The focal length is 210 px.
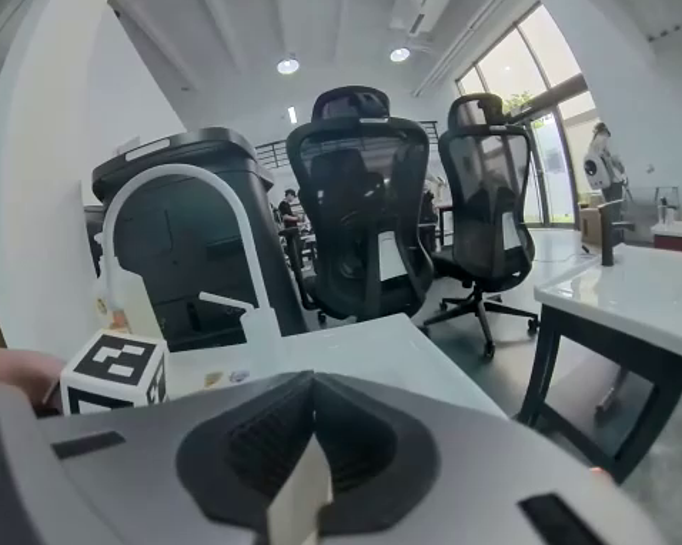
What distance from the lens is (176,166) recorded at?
0.225 m

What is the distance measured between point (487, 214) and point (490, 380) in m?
0.712

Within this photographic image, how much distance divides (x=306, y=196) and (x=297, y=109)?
5368 millimetres

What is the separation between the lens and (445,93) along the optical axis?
4627 mm

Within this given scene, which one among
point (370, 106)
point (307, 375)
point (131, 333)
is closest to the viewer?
point (307, 375)

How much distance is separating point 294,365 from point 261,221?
41.5cm

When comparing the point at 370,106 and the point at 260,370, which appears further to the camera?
the point at 370,106

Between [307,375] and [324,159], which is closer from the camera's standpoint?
[307,375]

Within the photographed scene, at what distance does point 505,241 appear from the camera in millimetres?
829

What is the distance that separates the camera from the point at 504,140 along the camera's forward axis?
731 millimetres

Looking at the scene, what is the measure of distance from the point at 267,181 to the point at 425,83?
260.60 inches

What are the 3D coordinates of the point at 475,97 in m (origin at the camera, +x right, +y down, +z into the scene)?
(0.584, -0.726, 0.686)

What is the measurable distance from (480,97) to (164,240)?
4.137ft

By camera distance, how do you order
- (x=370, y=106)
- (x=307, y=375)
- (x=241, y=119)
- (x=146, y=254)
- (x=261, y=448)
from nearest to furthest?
(x=261, y=448) → (x=307, y=375) → (x=146, y=254) → (x=370, y=106) → (x=241, y=119)

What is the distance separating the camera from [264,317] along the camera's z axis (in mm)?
313

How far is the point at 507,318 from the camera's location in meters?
1.170

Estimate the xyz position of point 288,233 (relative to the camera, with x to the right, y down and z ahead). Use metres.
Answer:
(-0.222, -0.169, 0.894)

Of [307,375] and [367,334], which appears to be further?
[367,334]

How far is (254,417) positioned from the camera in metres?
0.063

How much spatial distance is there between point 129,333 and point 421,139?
974 mm

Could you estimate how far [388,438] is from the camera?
6.0 centimetres

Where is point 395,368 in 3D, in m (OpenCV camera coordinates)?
(0.084, 0.144, 0.307)

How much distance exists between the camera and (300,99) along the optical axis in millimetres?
4290
